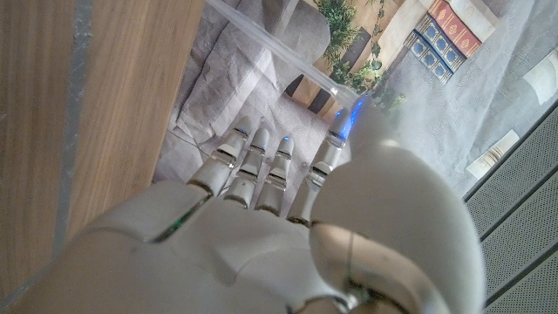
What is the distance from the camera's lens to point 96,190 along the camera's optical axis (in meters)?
0.331

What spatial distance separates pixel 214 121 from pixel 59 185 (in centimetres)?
29.3

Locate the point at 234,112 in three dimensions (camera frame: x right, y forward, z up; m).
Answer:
(-0.120, 0.478, 0.116)

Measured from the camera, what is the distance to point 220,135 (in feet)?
1.647

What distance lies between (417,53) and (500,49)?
0.182m

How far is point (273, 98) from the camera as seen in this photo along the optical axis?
488 millimetres

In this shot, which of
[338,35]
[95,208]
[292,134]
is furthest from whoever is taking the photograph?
[292,134]

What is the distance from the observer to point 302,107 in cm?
50.6

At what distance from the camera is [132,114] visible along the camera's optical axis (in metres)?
0.333

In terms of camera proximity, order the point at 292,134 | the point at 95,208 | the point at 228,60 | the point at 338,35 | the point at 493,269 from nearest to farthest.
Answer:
the point at 95,208 < the point at 338,35 < the point at 228,60 < the point at 292,134 < the point at 493,269

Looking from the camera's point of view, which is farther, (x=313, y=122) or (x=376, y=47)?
(x=313, y=122)

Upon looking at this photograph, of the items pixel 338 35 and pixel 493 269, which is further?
pixel 493 269

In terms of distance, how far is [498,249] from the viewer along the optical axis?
1.010 meters

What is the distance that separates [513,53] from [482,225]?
1050mm

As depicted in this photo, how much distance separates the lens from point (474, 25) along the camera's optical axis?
0.414m

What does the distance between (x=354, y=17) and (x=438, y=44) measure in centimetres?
19.9

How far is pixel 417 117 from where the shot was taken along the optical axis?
488mm

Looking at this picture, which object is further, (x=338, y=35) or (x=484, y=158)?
(x=484, y=158)

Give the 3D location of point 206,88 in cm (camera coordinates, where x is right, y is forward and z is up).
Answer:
(-18.3, 46.6, 16.7)

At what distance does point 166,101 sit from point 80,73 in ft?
0.714

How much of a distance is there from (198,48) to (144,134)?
0.687ft

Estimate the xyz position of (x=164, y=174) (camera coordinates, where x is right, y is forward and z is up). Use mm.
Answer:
(-333, 547, -29)

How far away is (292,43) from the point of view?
0.435 meters
